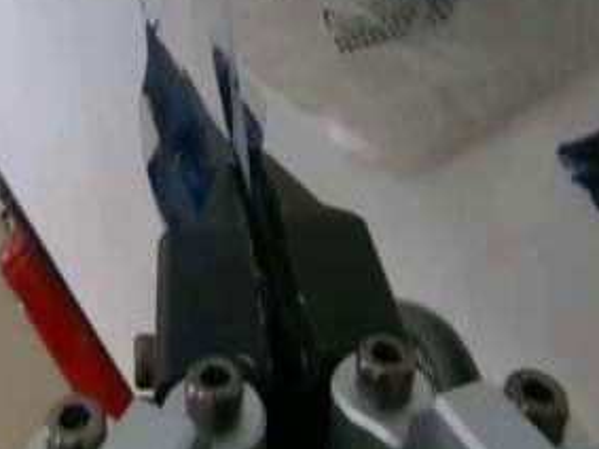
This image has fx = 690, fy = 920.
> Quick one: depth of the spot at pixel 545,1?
roughly 34.1cm
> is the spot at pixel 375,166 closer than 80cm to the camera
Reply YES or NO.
YES
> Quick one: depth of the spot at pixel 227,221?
roughly 12.4cm
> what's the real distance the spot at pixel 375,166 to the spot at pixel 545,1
roughly 15.1cm
